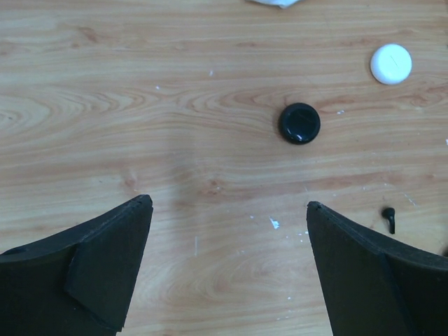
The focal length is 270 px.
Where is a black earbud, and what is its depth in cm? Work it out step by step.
Pixel: (389, 213)
Opposite edges: (388, 206), (388, 229)
Size in pixels = 229 - 206 = 23 px
Physical size ~ 2.9 cm
Distance = focal length * physical size / size in pixels = 270 * 2.9 / 23 = 34.0 cm
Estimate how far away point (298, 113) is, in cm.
31.1
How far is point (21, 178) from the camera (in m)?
0.289
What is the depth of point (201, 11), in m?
0.326
